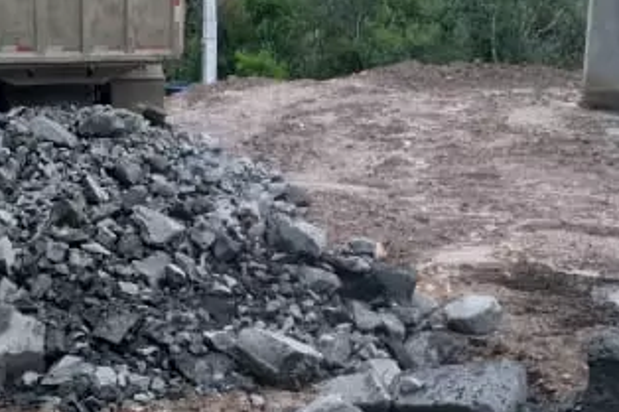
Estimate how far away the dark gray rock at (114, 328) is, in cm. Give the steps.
Edges: (101, 341), (135, 311)
Physical span: about 26.0 cm
Span in the image = sqrt((135 - 101)^2 + (341 - 311)^2) = 45 px
Focal length: about 1260 px
Distance from the camera = focal length * physical span / span in the image = 1260 * 26.0 / 45 = 728.0 cm
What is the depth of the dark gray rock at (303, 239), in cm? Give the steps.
Edges: (273, 221), (326, 245)
Physical span: about 40.2 cm
Span in the image = sqrt((326 - 273)^2 + (245 - 221)^2) = 58 px
Distance from the camera = focal length * physical span / span in the image = 1260 * 40.2 / 58 = 873.3 cm
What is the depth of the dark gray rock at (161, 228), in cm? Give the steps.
Edges: (132, 209), (182, 234)
Physical span: about 36.9 cm
Span in the image = sqrt((182 - 132)^2 + (234 - 209)^2) = 56 px
Distance from the camera = focal length * physical span / span in the image = 1260 * 36.9 / 56 = 830.2 cm
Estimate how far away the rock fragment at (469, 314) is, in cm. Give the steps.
Edges: (442, 313), (503, 313)
Physical span: about 38.5 cm
Span in the image = 503 - 442 = 61 px
Distance from the camera = focal length * physical span / span in the image = 1260 * 38.5 / 61 = 795.2 cm
